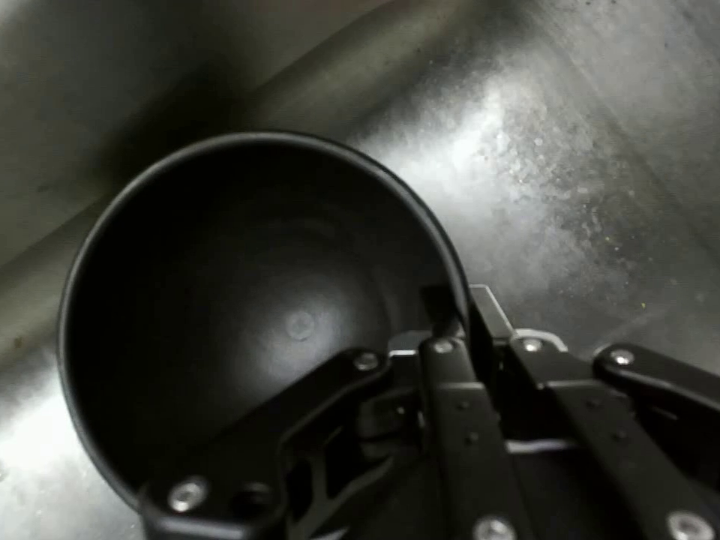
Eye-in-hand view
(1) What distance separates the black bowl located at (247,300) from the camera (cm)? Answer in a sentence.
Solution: It's 20.4 cm away.
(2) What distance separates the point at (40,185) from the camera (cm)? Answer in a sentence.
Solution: It's 16.5 cm away.
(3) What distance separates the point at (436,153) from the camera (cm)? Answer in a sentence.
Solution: It's 21.8 cm away.
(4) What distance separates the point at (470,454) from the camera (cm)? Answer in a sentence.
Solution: It's 8.5 cm away.
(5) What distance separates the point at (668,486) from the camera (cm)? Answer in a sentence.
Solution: It's 7.6 cm away.
